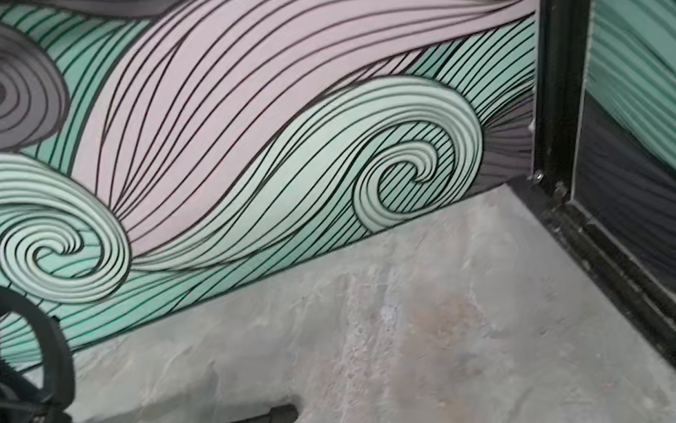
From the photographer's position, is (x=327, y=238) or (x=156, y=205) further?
(x=327, y=238)

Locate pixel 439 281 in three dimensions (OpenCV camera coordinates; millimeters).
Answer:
(87, 57, 393)

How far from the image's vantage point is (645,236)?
348 mm

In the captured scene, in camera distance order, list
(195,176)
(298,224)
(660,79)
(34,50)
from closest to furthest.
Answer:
(660,79), (34,50), (195,176), (298,224)

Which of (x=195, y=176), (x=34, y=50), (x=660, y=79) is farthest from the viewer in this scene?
(x=195, y=176)

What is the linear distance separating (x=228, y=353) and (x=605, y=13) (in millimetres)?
375

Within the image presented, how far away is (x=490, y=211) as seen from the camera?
44.1cm

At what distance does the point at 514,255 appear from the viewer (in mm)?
397

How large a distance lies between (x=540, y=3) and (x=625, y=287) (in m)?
0.23

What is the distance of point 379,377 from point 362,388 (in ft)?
0.05

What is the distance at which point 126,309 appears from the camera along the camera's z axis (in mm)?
472

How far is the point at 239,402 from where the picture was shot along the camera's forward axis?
348 millimetres

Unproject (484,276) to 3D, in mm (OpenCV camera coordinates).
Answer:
(124, 52, 387)

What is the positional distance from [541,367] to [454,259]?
11.9 cm

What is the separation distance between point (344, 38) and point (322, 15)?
0.085ft

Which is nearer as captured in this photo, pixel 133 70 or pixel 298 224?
pixel 133 70

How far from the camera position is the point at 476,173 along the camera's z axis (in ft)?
1.70

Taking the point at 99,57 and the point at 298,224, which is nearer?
the point at 99,57

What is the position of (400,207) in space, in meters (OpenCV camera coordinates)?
(0.070, -0.002, 0.519)

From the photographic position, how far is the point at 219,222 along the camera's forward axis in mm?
475

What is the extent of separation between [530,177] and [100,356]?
0.44m

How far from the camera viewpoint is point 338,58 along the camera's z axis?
425 mm

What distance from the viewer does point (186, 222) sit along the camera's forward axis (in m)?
0.47
